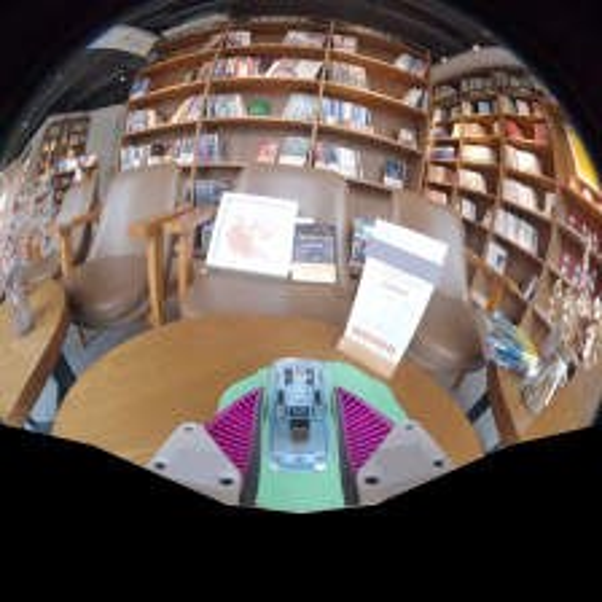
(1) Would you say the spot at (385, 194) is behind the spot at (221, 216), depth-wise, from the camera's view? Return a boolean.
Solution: True
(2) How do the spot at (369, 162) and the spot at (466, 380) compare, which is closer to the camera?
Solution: Going with the spot at (466, 380).
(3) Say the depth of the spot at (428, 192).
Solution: The depth is 2974 mm.
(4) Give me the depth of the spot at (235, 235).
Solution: That's 799 mm.
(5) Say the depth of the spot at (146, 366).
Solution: Roughly 277 mm.
